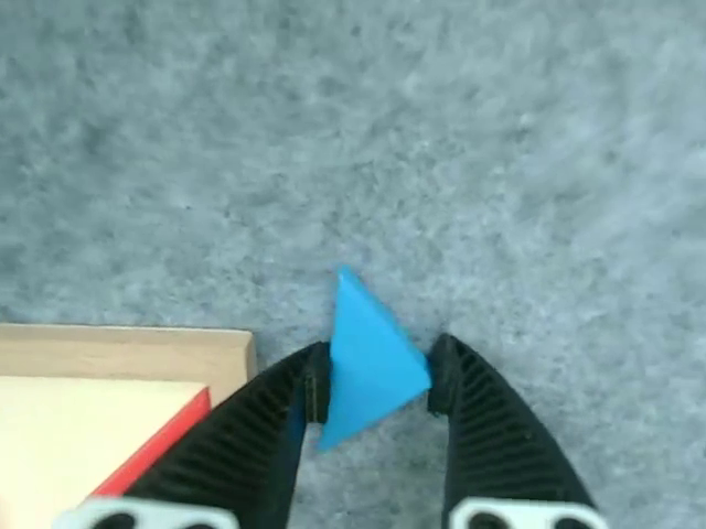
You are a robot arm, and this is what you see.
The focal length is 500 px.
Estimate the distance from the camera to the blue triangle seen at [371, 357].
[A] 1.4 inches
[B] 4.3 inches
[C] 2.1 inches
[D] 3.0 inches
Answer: [B]
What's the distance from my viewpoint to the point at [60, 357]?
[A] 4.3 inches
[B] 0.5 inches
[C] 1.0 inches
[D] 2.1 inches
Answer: [A]
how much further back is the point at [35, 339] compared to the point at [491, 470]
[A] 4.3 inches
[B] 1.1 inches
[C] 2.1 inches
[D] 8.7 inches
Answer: [B]
